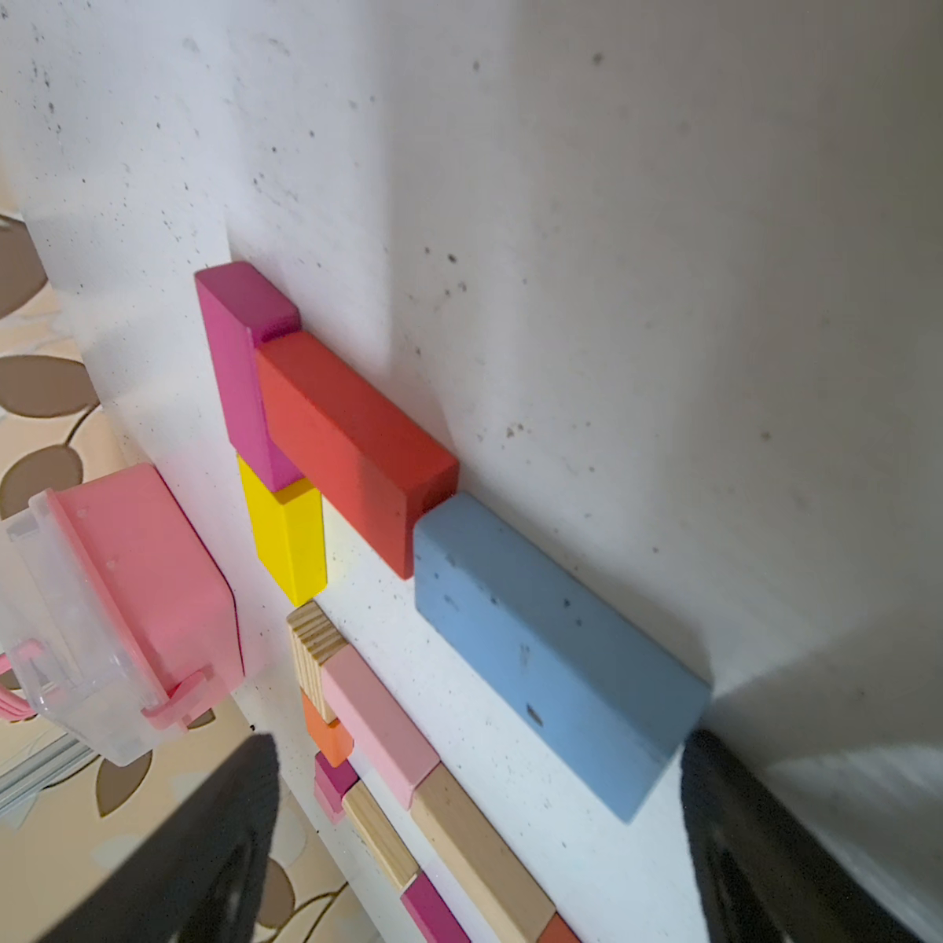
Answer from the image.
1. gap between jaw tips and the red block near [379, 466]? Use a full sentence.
The red block near [379, 466] is located 5.6cm from the end effector's fingertips.
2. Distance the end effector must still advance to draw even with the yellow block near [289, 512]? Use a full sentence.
The approach-axis offset between the TCP and the yellow block near [289, 512] is 8.9cm.
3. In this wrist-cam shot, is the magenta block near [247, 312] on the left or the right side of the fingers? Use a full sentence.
To grasp the magenta block near [247, 312], the jaws have to slide left.
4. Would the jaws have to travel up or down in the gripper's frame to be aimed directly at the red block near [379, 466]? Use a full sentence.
In the gripper's frame, the vertical direction toward the red block near [379, 466] is up.
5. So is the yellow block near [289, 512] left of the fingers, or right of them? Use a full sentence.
The yellow block near [289, 512] is positioned to the gripper's left.
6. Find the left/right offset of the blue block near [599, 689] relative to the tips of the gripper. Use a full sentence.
Measured sideways from the fingers, the position of the blue block near [599, 689] is 2.0cm right.
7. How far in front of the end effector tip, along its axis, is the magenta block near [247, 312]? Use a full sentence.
Measured along the approach axis, the fingertips are short of the magenta block near [247, 312] by 7.5cm.
